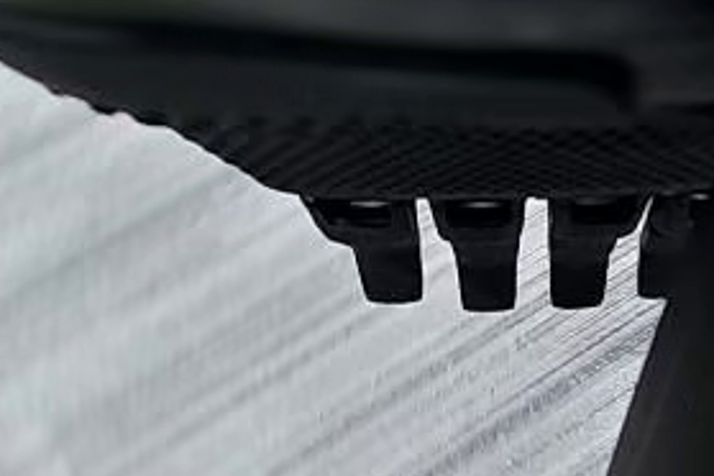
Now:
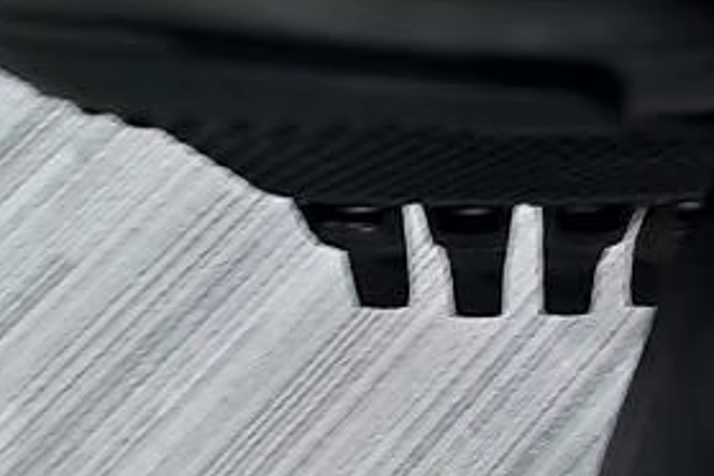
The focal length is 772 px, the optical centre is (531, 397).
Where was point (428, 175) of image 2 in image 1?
on the gripper
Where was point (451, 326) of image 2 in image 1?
hidden
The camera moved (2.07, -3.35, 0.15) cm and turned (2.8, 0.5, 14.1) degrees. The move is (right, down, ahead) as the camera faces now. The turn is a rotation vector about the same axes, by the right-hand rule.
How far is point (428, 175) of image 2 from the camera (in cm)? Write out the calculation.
In image 1: it moves with the camera, so can't triangulate
Depth: about 8.0 cm
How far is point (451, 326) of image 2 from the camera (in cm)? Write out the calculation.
In image 1: hidden, so can't triangulate
Depth: about 64.9 cm
